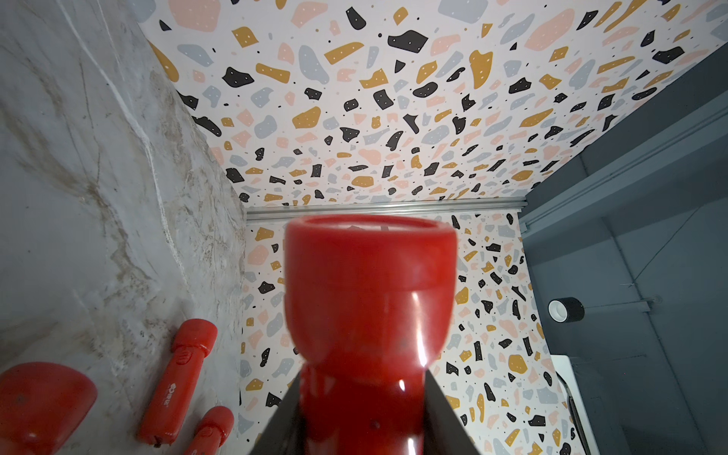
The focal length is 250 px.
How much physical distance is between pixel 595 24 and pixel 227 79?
57.7 centimetres

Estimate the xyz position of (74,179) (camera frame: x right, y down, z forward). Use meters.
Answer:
(-0.223, -0.042, 0.199)

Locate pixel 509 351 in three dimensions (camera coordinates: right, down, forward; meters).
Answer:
(0.470, 0.337, 0.800)

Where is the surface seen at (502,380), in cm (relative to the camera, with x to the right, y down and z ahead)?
(42.9, 40.5, 76.6)

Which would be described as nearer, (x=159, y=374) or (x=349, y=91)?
(x=159, y=374)

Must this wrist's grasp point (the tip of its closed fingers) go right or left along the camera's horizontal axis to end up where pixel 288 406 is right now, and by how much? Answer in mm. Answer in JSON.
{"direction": "left", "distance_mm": 21}

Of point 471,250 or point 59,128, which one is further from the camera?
point 471,250

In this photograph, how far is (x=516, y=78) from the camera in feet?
1.539

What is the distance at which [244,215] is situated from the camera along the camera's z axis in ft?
2.229

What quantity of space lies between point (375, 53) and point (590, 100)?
49.7 centimetres

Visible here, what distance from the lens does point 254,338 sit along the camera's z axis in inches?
26.21

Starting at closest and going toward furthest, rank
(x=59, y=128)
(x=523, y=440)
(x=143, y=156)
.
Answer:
(x=59, y=128) → (x=143, y=156) → (x=523, y=440)

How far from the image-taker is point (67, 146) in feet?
0.641

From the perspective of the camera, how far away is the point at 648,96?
564 millimetres

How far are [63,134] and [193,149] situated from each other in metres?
0.224

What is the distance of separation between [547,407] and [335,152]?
0.924 meters

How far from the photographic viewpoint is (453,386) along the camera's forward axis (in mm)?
733

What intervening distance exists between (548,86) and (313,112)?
0.460m

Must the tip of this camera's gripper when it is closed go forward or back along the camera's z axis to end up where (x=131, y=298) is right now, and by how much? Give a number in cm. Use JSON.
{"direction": "forward", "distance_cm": 15.7}

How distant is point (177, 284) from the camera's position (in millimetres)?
337

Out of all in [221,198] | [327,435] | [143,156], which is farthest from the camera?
[221,198]

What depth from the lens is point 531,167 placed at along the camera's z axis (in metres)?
0.757

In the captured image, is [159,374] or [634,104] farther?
[634,104]

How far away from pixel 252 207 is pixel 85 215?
54.0 centimetres

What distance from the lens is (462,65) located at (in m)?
0.430

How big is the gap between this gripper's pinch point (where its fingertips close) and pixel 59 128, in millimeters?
274

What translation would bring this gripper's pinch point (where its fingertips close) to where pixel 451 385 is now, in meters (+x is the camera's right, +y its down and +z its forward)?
(0.265, 0.350, 0.638)
